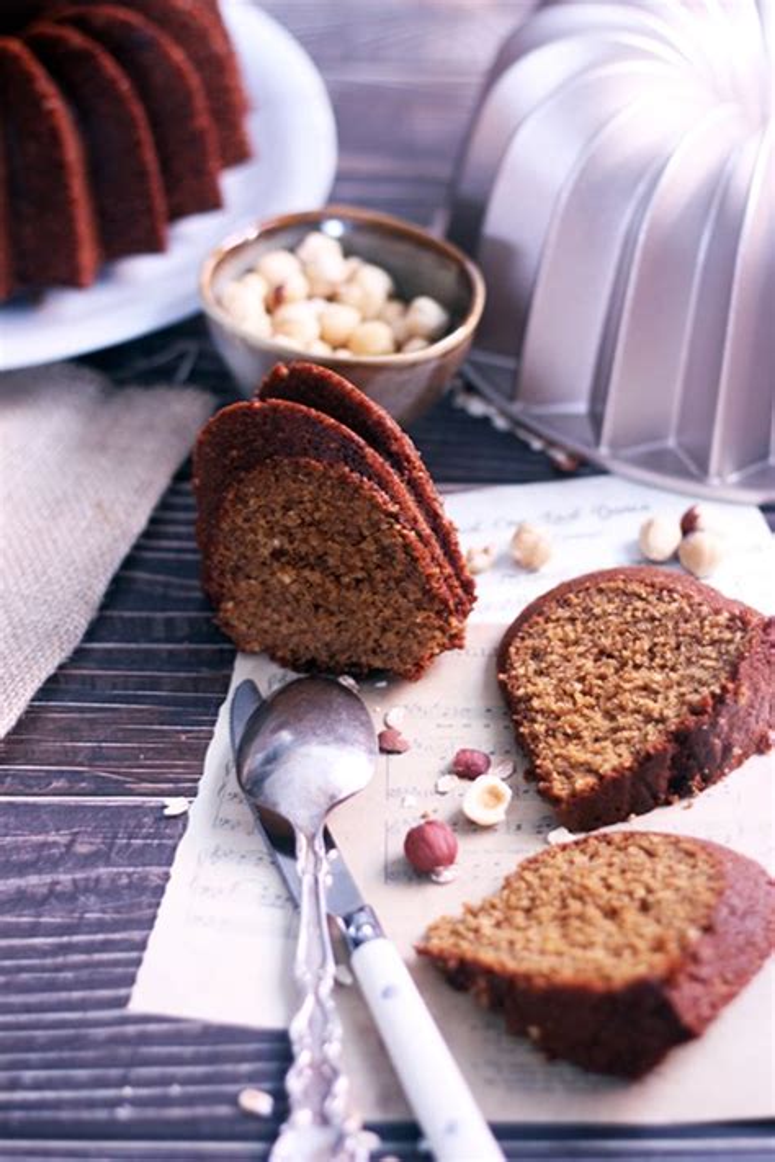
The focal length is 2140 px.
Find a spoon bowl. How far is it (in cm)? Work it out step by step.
Position in the image: (306, 752)
Edges: (262, 814), (344, 685)
Apparent span = sqrt((344 - 262)^2 + (814 - 685)^2) = 153 px
Physical span ≈ 4.5 cm
Distance from the camera = focal length * physical span / apparent span = 2140 * 4.5 / 153 = 62.9 cm
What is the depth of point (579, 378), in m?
0.75
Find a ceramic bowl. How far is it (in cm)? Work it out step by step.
Position in the image: (409, 278)
Edges: (200, 281), (478, 321)
Apparent span = sqrt((478 - 200)^2 + (321 - 281)^2) = 281 px
Physical span ≈ 9.7 cm
Distance from the camera = focal length * physical span / apparent span = 2140 * 9.7 / 281 = 73.9 cm
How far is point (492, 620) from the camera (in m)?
0.68
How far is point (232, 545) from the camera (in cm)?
65.7
